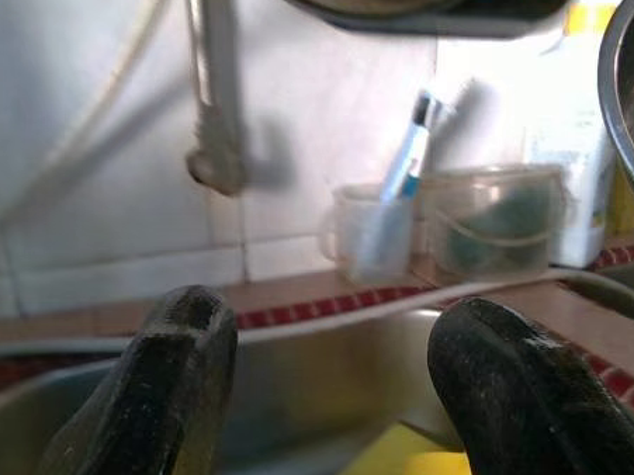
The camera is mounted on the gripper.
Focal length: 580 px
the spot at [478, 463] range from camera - 8.7 cm
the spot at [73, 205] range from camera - 43.9 cm
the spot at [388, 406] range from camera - 49.6 cm
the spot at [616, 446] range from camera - 6.2 cm
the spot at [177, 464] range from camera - 6.0 cm
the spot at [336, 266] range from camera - 53.8 cm
